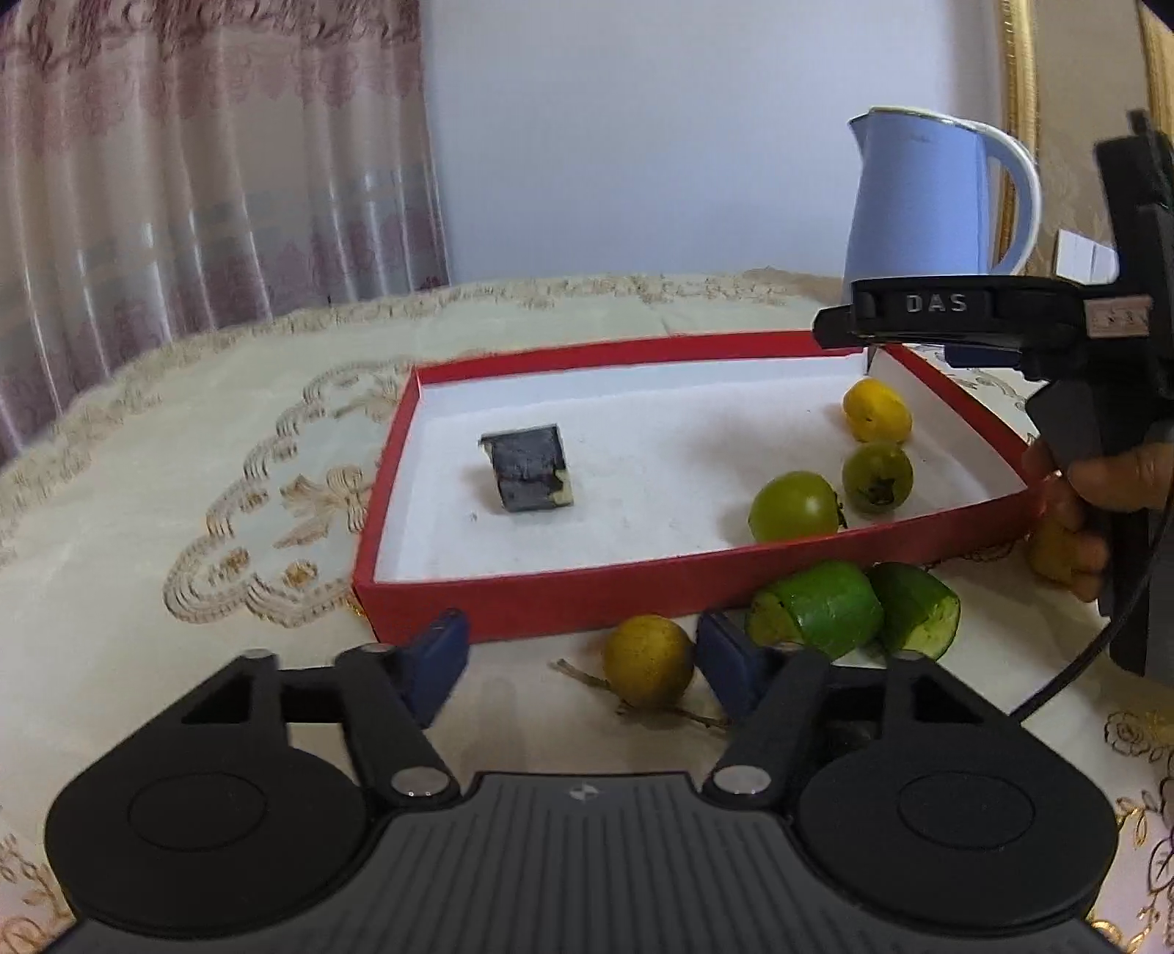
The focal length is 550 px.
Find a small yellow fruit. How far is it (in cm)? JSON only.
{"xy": [650, 661], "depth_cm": 15.0}
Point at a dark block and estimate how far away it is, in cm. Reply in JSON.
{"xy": [529, 470], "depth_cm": 22.2}
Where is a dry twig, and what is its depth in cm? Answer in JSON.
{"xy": [588, 678], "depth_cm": 17.1}
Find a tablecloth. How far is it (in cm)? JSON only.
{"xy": [184, 478], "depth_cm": 28.7}
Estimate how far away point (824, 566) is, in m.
0.17
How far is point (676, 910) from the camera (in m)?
0.04
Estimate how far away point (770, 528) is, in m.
0.20
